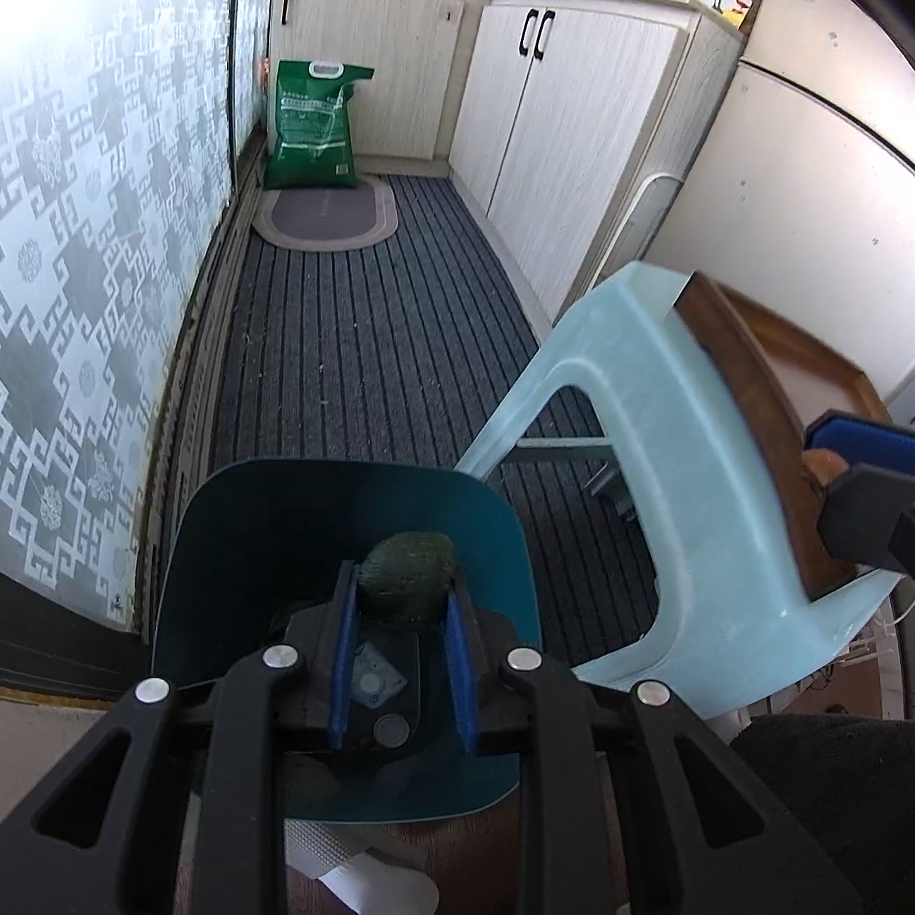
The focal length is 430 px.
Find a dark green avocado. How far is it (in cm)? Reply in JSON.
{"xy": [408, 563], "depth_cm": 10.9}
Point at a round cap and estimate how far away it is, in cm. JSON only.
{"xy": [390, 732], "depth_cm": 41.6}
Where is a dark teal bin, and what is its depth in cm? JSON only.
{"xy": [334, 486], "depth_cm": 30.5}
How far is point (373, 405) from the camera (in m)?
0.67
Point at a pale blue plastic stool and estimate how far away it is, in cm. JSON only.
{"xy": [651, 450], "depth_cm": 19.1}
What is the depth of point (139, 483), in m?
0.38
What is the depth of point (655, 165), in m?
0.43
